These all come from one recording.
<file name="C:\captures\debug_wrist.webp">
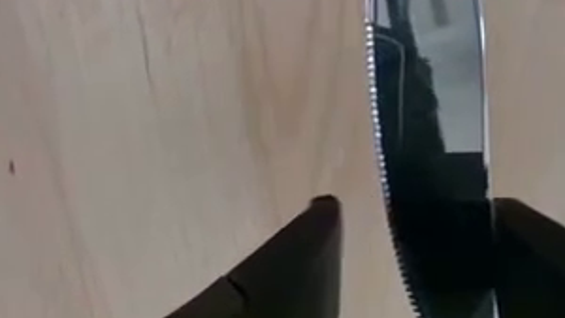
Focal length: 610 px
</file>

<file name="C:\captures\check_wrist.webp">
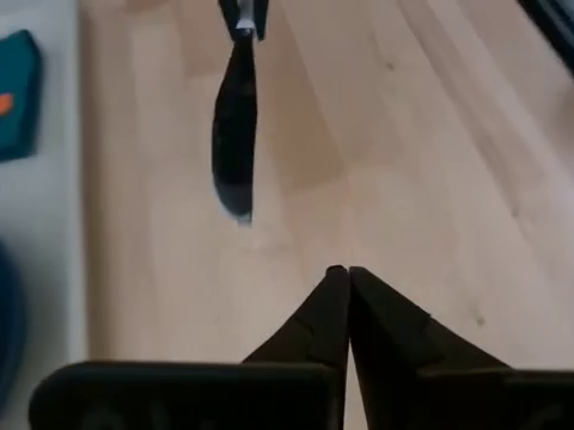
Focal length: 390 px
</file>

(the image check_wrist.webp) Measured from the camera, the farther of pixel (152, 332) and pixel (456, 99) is pixel (456, 99).
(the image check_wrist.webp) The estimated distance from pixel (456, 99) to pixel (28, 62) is 35.0 centimetres.
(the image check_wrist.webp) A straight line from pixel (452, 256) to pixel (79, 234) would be 23.8 centimetres long.
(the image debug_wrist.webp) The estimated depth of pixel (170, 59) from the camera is 14.4 centimetres.
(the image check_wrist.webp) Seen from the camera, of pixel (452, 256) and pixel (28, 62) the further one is pixel (28, 62).
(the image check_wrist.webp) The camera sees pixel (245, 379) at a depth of 3.5 centimetres.
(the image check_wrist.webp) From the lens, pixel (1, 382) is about 20.9 centimetres away.
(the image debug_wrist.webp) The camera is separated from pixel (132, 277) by 15.7 centimetres.
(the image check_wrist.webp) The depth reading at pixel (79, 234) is 25.2 centimetres.
